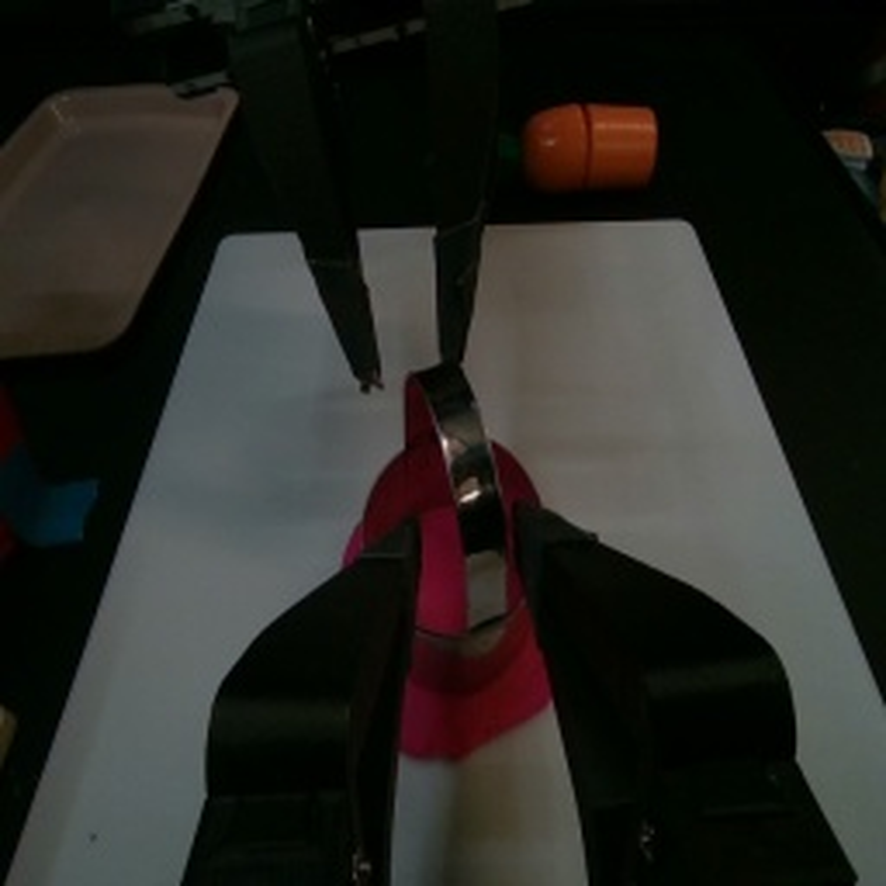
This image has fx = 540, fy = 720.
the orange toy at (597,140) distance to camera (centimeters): 28.9
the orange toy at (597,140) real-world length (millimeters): 72
